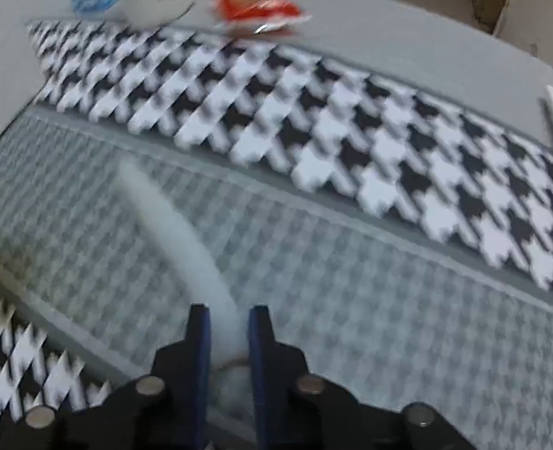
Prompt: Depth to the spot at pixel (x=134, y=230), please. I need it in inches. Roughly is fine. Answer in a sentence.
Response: The distance between the lens and the spot at pixel (x=134, y=230) is 6 inches.

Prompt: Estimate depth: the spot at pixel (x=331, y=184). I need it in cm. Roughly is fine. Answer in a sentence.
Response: The depth of the spot at pixel (x=331, y=184) is 18 centimeters.

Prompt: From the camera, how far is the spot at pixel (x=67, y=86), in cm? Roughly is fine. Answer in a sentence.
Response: The z-distance from the camera to the spot at pixel (x=67, y=86) is 22 centimeters.

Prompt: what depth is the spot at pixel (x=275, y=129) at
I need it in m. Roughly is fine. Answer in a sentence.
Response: The spot at pixel (x=275, y=129) has a depth from the camera of 0.19 meters.

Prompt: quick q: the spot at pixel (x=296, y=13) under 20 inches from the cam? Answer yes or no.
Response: yes

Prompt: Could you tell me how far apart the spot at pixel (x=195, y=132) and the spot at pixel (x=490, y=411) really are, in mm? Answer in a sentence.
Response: The 3D distance between the spot at pixel (x=195, y=132) and the spot at pixel (x=490, y=411) comes to 201 millimeters.

